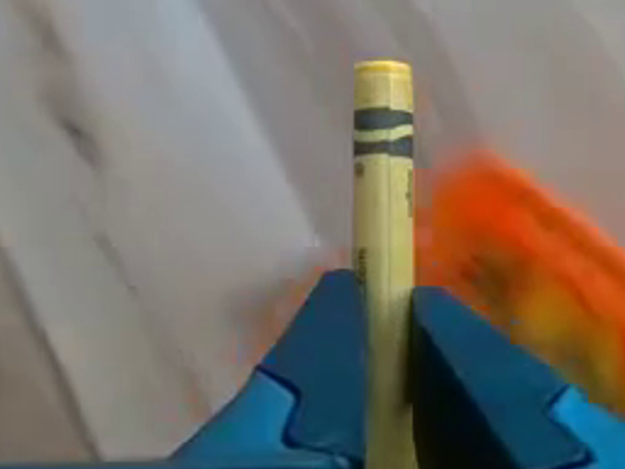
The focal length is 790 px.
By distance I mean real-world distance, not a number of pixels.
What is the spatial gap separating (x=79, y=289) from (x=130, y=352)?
25 mm

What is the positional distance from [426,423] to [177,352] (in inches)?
5.84

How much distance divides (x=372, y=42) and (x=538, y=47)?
0.04 meters

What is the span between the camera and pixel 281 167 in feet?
0.72

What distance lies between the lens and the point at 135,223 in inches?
9.14

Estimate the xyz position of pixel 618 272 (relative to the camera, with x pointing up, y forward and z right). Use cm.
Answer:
(-0.9, 19.1, 7.4)

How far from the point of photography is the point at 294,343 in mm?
85

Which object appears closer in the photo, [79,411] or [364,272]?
[364,272]

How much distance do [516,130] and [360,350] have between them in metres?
0.13

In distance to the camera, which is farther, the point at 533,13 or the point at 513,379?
the point at 533,13

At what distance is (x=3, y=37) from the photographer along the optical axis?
0.24 meters

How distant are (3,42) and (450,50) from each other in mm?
139

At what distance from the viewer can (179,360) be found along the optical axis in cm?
22.9

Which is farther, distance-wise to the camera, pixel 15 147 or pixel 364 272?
pixel 15 147

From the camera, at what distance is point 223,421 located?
0.07 meters

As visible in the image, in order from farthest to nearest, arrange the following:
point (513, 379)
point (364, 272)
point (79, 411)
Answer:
point (79, 411), point (364, 272), point (513, 379)

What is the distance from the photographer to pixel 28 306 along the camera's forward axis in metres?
0.24

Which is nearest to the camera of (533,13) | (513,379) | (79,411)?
(513,379)

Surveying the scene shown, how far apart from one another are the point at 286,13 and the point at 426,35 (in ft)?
0.13

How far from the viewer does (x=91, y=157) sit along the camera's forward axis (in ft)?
0.78

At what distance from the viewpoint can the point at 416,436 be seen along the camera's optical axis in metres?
0.10

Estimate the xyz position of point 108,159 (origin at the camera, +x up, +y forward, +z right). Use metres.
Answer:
(0.022, 0.235, -0.060)

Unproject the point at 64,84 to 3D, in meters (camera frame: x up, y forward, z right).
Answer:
(0.046, 0.239, -0.075)
